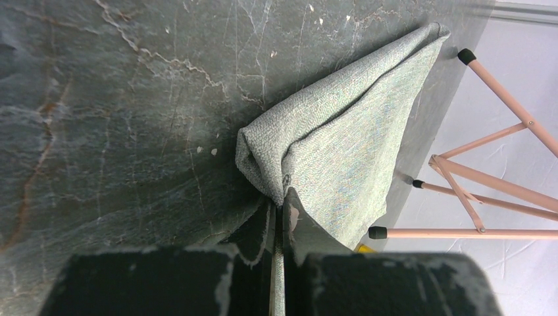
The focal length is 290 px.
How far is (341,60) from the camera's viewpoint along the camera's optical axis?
0.160m

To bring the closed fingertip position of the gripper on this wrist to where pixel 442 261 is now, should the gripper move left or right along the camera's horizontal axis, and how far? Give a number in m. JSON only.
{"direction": "right", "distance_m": 0.020}

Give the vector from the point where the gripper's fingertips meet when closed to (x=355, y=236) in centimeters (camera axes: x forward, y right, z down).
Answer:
(17.8, 8.5, 7.0)

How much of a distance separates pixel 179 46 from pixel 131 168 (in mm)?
38

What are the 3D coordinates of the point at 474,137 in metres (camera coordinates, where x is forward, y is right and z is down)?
(0.678, 0.458, -0.051)

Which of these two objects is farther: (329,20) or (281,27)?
(329,20)

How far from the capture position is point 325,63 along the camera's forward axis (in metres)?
0.147

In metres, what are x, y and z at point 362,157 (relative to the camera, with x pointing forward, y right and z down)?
(0.232, 0.064, -0.001)

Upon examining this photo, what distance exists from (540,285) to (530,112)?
0.372 metres

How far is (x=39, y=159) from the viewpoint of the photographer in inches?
2.53

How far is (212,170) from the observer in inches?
4.37

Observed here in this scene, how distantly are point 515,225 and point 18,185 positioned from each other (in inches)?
32.30

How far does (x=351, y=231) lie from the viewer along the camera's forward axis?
306mm

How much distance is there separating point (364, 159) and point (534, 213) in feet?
1.425

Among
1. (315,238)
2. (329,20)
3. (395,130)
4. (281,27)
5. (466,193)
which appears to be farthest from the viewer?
(466,193)

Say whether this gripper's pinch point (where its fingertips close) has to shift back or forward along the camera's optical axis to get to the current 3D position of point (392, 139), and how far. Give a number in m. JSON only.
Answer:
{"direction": "forward", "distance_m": 0.132}

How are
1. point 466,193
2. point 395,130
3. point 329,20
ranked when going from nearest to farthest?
1. point 329,20
2. point 395,130
3. point 466,193

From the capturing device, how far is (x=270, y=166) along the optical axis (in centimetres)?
11.7

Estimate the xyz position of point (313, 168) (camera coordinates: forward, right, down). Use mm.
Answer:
(167, 18, 6)

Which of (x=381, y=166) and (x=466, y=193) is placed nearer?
(x=381, y=166)

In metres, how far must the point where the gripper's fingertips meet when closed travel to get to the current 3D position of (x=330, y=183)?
0.063

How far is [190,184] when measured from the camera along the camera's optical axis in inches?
4.10

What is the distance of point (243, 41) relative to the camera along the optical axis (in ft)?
0.322

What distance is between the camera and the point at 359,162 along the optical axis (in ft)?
0.760

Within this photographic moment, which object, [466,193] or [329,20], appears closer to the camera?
[329,20]

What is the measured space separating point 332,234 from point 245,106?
176mm

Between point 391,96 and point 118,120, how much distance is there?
196 millimetres
